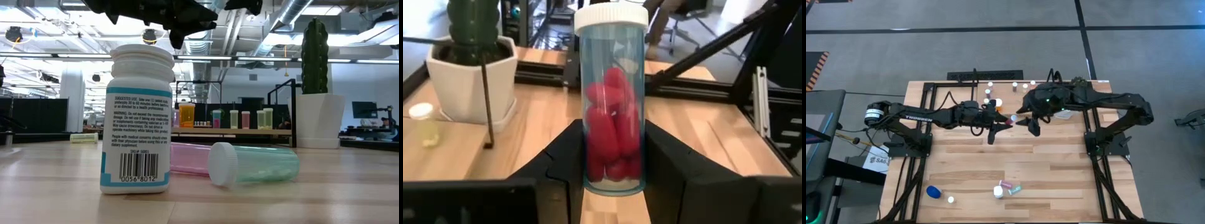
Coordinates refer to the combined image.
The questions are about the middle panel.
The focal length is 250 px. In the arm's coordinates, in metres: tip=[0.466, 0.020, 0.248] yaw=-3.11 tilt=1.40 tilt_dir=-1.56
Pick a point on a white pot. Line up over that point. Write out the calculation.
White pot: at (474, 78)
Going straight down, the gripper lands at: (607, 130)
Gap right in the image ~ -0.156 m
Gap up in the image ~ 0.230 m
Image right, in the arm's axes = (cos(yaw), sin(yaw)) = (cos(-3.11), sin(-3.11)) = (-1.000, -0.032)
Image up, in the arm's axes = (-sin(yaw), cos(yaw)) = (0.032, -1.000)
Move = gap right * image right + gap up * image up = -0.156 * (-1.000, -0.032) + 0.230 * (0.032, -1.000) = (0.163, -0.225) m
Target = tip + move = (0.466, 0.020) + (0.163, -0.225) = (0.629, -0.205) m
Distance to move = sqrt(0.163**2 + (-0.225)**2) = 0.278 m
Lined up to begin with (within 0.02 m)? 0.278 >= 0.02, so no
